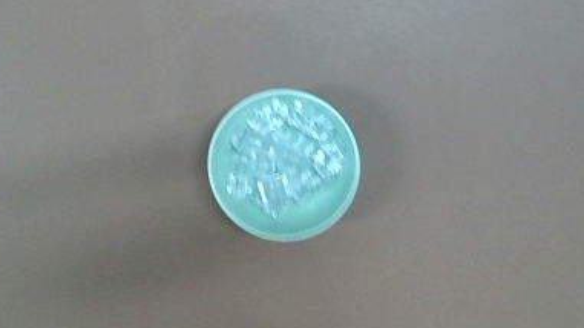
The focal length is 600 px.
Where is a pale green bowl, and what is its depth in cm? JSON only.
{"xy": [313, 215], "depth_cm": 54.2}
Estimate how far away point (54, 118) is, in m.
0.575
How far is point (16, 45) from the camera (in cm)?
56.5
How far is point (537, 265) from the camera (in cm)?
58.4
